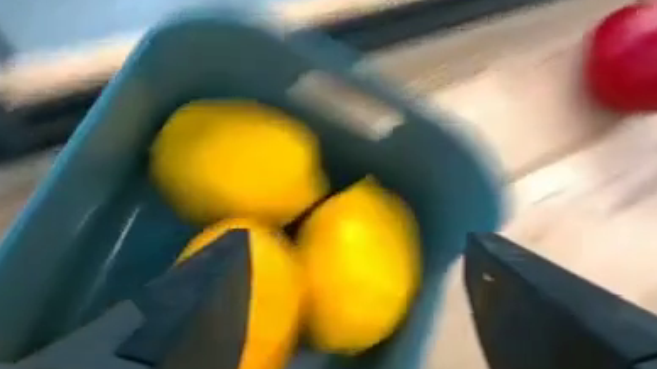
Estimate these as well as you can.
Query: Which direction, left or right, would you tug the red fruit at pixel column 647, row 46 to get it farther from the middle of the image?
A: left B: right
Result: B: right
Query: If you push the lemon at pixel column 234, row 154 sideways from its left side, as seen from the camera, does it move away from the gripper or toward the gripper?
A: away from the gripper B: toward the gripper
Result: B: toward the gripper
Query: Suppose a hand passes sideways just in front of the lens, blocking the lemon at pixel column 234, row 154 later than the red fruit at pixel column 647, row 46. From which side, left or right, did it enter?
A: left B: right
Result: B: right
